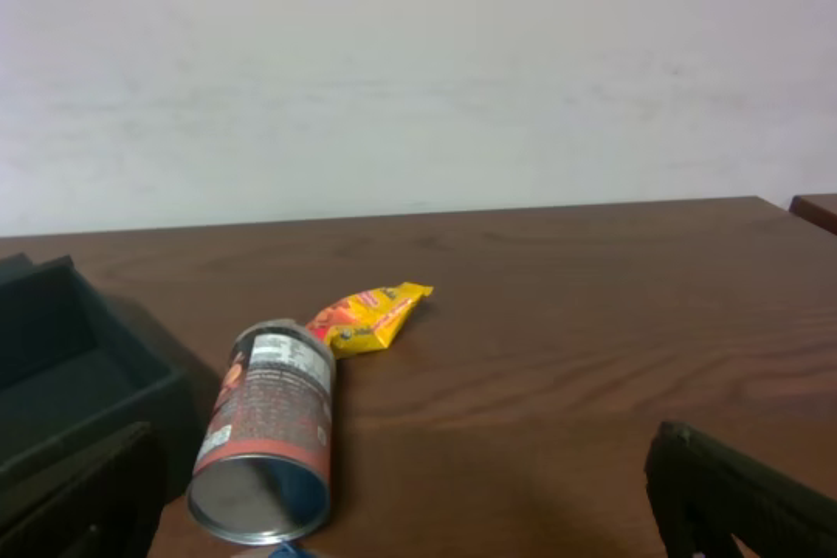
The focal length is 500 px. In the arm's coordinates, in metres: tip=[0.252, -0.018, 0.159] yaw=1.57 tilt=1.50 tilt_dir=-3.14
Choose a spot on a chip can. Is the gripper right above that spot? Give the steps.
Chip can: pixel (258, 490)
Going straight down, the gripper lands: below the image
Offset right in the image ≈ -0.071 m
Offset up in the image ≈ 0.089 m
Image right, in the arm's axes = (cos(yaw), sin(yaw)) = (cos(1.57), sin(1.57)) = (0.001, 1.000)
Image up, in the arm's axes = (-sin(yaw), cos(yaw)) = (-1.000, 0.001)
Move = offset right × image right + offset up × image up = -0.071 × (0.001, 1.000) + 0.089 × (-1.000, 0.001) = (-0.089, -0.071) m
New position = tip + move = (0.252, -0.018) + (-0.089, -0.071) = (0.163, -0.089) m
Distance to move = √((-0.089)² + (-0.071)²) = 0.114 m
Lined up (within 0.02 m)? 0.114 ≥ 0.02, so no
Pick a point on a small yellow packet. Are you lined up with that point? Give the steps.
Small yellow packet: pixel (358, 324)
Going straight down, the gripper lands: below the image
Offset right in the image ≈ -0.037 m
Offset up in the image ≈ 0.246 m
Image right, in the arm's axes = (cos(yaw), sin(yaw)) = (cos(1.57), sin(1.57)) = (0.001, 1.000)
Image up, in the arm's axes = (-sin(yaw), cos(yaw)) = (-1.000, 0.001)
Move = offset right × image right + offset up × image up = -0.037 × (0.001, 1.000) + 0.246 × (-1.000, 0.001) = (-0.246, -0.037) m
New position = tip + move = (0.252, -0.018) + (-0.246, -0.037) = (0.006, -0.055) m
Distance to move = √((-0.246)² + (-0.037)²) = 0.249 m
Lined up (within 0.02 m)? 0.249 ≥ 0.02, so no
